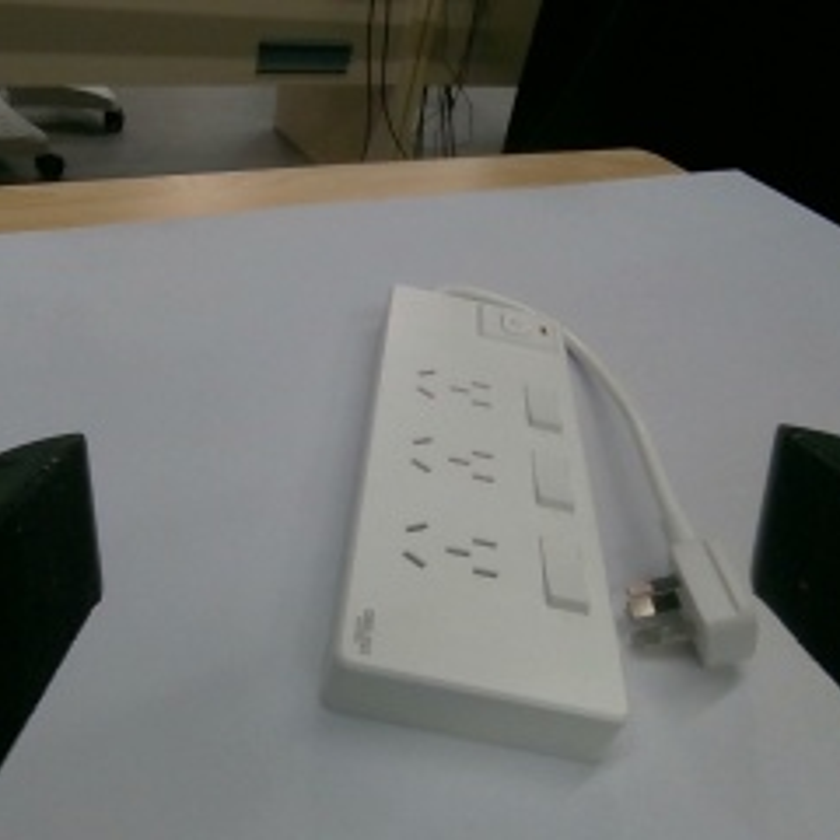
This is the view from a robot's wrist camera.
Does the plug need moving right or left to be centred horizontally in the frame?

left

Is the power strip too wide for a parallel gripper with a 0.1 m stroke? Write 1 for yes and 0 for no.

0

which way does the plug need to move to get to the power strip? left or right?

left

